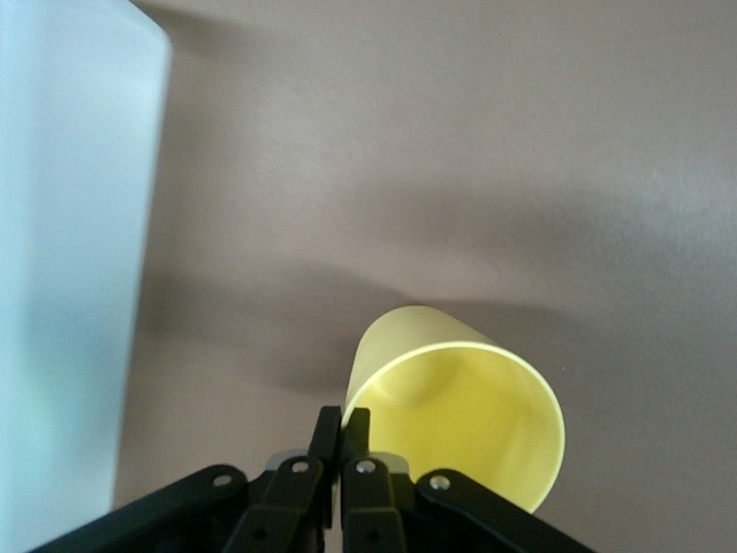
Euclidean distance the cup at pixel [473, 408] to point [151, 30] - 23.1 cm
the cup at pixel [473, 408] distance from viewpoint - 21.0 cm
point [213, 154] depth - 23.1 cm
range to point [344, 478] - 11.4 cm
